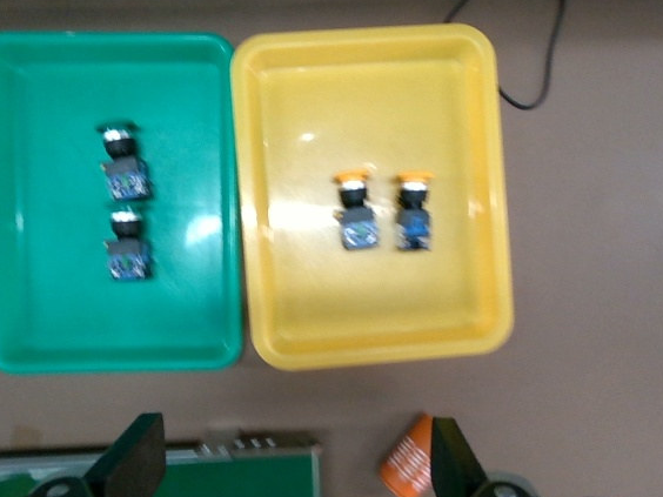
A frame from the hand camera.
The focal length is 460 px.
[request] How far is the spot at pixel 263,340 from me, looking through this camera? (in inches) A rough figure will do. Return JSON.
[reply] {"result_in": 18}
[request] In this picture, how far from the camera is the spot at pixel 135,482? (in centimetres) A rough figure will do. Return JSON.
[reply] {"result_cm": 13}
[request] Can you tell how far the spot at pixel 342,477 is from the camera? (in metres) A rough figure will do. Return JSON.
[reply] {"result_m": 0.48}
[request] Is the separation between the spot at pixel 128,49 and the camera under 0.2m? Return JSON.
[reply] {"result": false}
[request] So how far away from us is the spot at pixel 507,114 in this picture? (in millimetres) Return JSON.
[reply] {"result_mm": 493}
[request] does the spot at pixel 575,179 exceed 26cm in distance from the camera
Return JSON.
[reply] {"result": true}
